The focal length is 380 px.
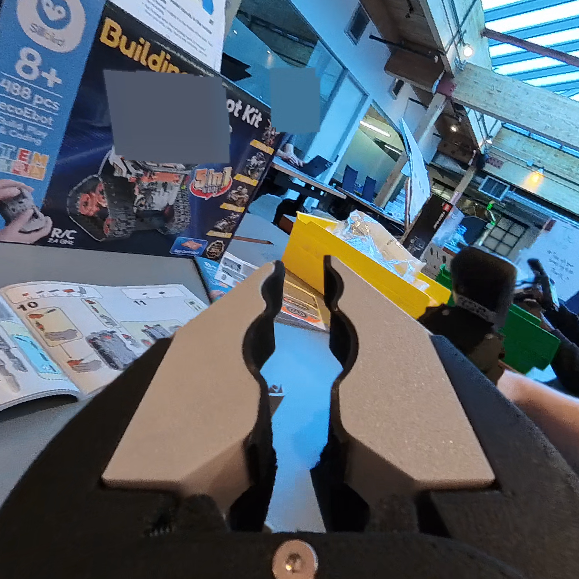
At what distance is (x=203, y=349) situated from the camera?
92mm

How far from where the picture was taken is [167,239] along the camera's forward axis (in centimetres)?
49.1

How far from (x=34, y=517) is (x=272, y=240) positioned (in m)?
0.829

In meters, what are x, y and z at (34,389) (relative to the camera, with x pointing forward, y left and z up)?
(0.218, 0.139, -0.056)

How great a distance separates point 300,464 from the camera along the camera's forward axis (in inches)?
11.30

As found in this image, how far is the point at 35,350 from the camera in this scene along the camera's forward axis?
249 mm

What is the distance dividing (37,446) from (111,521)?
0.190 meters

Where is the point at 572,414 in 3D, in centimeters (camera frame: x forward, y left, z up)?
(37.3, -28.8, -12.8)

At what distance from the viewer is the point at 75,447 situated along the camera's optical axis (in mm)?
71

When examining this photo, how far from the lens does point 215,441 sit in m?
0.070

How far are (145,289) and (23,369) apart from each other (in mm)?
184

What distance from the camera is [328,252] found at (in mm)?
671

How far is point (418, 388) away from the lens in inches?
3.10

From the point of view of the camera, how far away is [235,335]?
0.096 meters

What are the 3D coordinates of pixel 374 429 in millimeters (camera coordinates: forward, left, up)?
(71, -16, -26)
